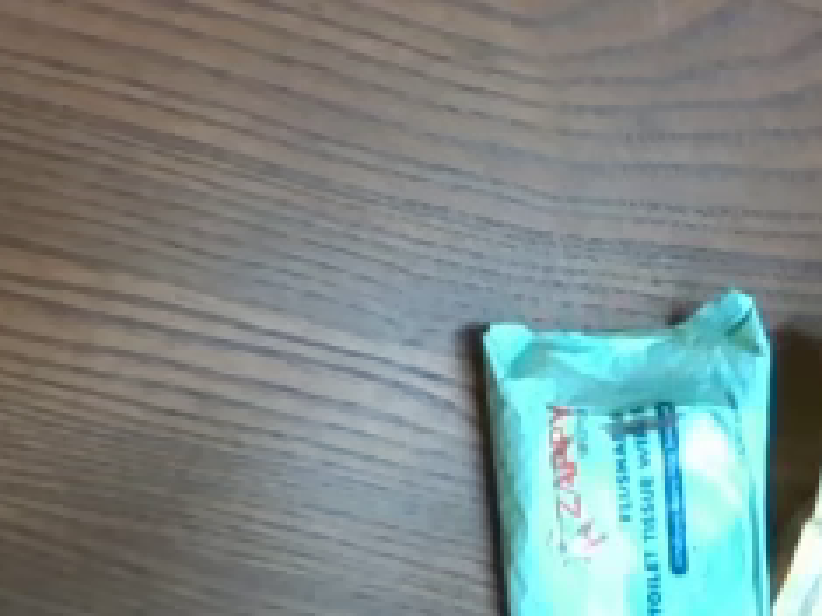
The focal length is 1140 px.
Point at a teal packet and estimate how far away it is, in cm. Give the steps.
Position in the image: (624, 411)
Opposite edges: (505, 545), (763, 522)
Span in pixels = √((763 - 505)² + (545 - 522)²) = 259 px
Actual span ≈ 6.9 cm
Depth = focal length × actual span / span in pixels = 1140 × 6.9 / 259 = 30.4 cm
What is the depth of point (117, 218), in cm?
31.2
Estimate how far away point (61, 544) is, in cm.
31.8
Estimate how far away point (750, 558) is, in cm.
30.7
